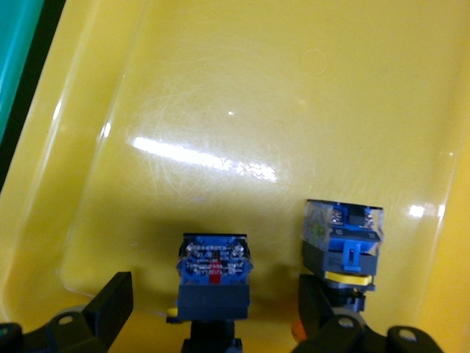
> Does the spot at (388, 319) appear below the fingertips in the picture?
Yes.
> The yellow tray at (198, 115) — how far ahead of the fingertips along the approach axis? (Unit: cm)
The approach-axis offset between the TCP and the yellow tray at (198, 115) is 1.5 centimetres.
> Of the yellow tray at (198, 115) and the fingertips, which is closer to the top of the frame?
The yellow tray at (198, 115) is closer to the top edge than the fingertips.
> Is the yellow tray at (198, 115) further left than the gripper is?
Yes.
